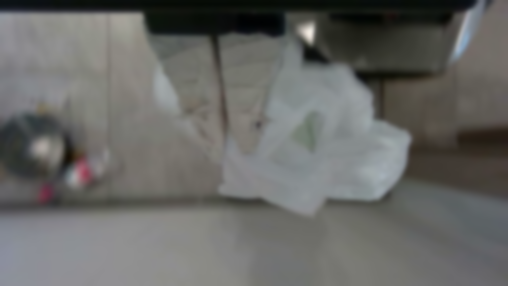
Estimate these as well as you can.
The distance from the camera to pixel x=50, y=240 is 47 cm.
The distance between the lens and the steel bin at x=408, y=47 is 55 cm.
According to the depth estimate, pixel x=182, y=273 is 35 cm from the camera.
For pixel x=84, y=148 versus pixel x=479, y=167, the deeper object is pixel x=84, y=148.
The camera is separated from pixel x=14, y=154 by 63 cm.
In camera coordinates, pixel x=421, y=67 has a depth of 54 cm.
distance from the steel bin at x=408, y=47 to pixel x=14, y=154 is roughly 96 cm
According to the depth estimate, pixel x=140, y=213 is 65 cm from the camera.
